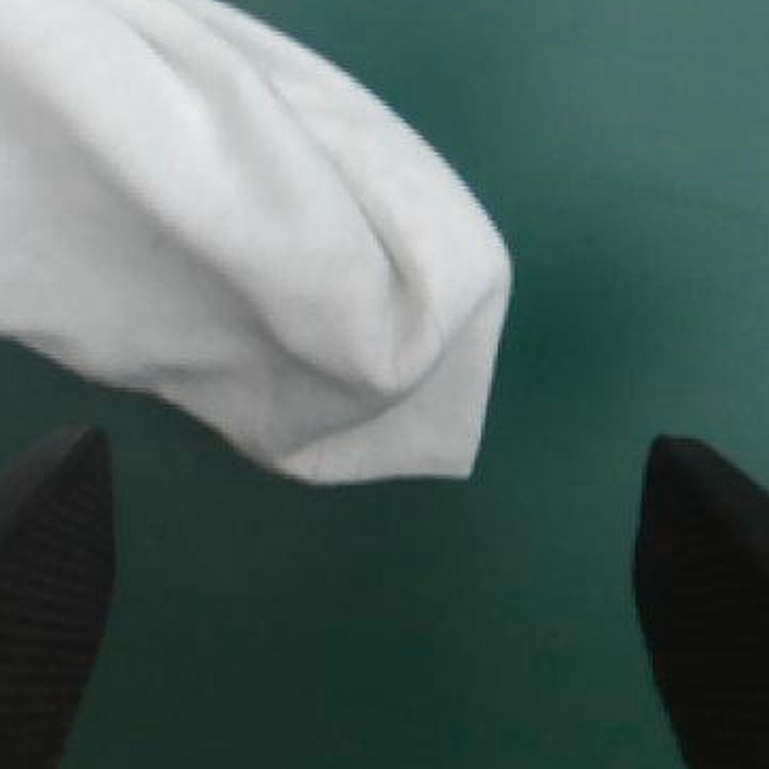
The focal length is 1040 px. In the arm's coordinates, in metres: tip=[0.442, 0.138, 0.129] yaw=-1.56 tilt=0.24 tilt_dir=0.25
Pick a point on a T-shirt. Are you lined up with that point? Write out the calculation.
T-shirt: at (327, 306)
Going straight down, the gripper lands at: (385, 418)
Error right in the image ≈ -0.008 m
Error up in the image ≈ 0.019 m
Image right, in the arm's axes = (cos(yaw), sin(yaw)) = (cos(-1.56), sin(-1.56)) = (0.011, -1.000)
Image up, in the arm's axes = (-sin(yaw), cos(yaw)) = (1.000, 0.011)
Move = error right × image right + error up × image up = -0.008 × (0.011, -1.000) + 0.019 × (1.000, 0.011) = (0.019, 0.008) m
New position = tip + move = (0.442, 0.138) + (0.019, 0.008) = (0.461, 0.146) m
Distance to move = √(0.019² + 0.008²) = 0.021 m
Lined up (within 0.02 m)? 0.021 ≥ 0.02, so no
